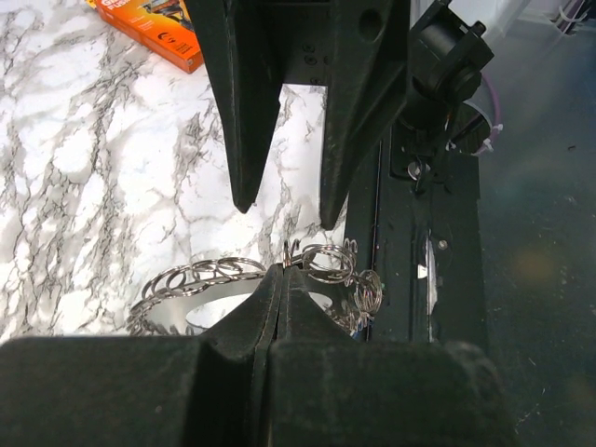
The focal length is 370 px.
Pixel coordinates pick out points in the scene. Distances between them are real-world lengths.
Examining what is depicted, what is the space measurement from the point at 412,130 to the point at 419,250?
163mm

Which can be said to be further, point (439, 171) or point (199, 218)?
point (439, 171)

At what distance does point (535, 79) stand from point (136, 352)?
680 millimetres

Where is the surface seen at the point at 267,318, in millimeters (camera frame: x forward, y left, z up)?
(90, 8, -22)

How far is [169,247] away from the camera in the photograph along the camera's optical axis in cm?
39.3

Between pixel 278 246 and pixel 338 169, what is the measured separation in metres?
0.264

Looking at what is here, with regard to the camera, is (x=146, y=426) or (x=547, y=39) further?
(x=547, y=39)

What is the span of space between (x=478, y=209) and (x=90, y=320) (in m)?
0.446

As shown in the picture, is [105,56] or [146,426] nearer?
[146,426]

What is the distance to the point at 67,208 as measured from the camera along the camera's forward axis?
0.402 meters

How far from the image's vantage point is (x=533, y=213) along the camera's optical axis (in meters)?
0.447

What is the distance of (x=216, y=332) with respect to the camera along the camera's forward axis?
0.266ft

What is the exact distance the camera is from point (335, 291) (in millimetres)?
169

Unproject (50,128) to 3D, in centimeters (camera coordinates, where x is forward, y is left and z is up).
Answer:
(44.5, 30.9, 12.3)

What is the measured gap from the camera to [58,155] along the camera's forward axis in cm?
43.0

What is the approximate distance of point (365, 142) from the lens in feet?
0.526

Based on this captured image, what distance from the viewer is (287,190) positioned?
0.434 metres
